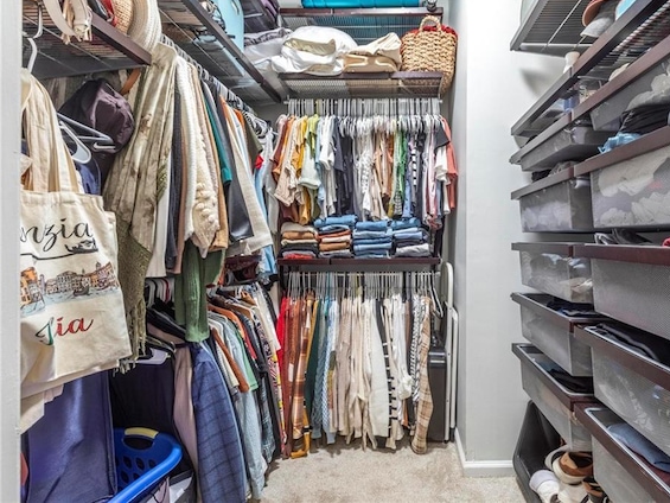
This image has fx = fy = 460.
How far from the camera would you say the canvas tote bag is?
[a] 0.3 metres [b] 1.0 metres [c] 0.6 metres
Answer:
b
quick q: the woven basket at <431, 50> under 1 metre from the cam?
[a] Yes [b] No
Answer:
b
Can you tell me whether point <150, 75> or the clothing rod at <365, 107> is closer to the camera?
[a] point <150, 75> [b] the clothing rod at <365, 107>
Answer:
a
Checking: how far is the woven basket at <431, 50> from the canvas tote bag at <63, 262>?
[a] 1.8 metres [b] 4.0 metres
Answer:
a
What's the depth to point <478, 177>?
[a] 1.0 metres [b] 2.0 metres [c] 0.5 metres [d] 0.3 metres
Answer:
b
